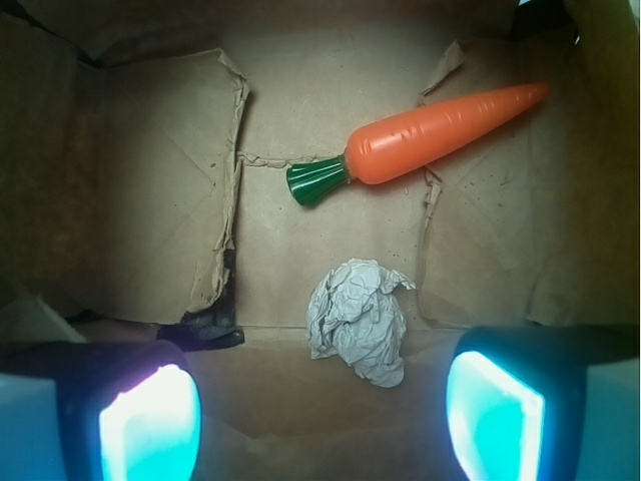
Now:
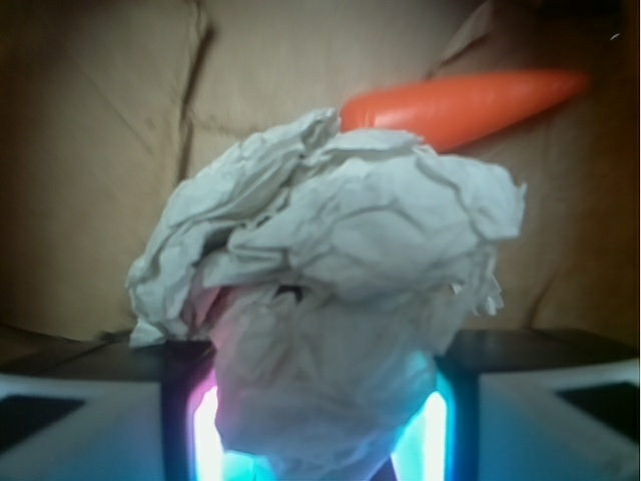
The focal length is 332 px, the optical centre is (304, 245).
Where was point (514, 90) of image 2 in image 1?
[479, 106]
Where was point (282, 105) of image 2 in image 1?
[307, 142]
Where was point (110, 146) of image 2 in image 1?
[188, 185]
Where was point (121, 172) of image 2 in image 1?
[196, 202]
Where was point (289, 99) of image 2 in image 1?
[312, 137]
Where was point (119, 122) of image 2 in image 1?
[193, 167]
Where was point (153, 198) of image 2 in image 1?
[219, 219]
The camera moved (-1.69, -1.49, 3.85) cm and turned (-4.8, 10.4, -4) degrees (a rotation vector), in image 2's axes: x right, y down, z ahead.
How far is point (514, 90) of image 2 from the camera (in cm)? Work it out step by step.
In image 1: (479, 106)
Lens distortion: too large to triangulate
Depth by eye ≈ 10.7 cm
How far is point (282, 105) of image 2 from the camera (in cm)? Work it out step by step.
In image 1: (307, 142)
Lens distortion: small
Without the rotation = (307, 142) rotated by (4.8, -10.4, 4) degrees = (254, 107)
Disparity in x = 254 − 282 = -28 px
Pixels from centre = 254 − 304 = -50 px
Depth = (focal length × move right − pixels from centre × move ahead) / disparity = (332 × (-1.69) − (-50) × 3.85) / (-28) = (-561.08 − (-192.5)) / (-28) = -368.58 / (-28) = 13.2 cm
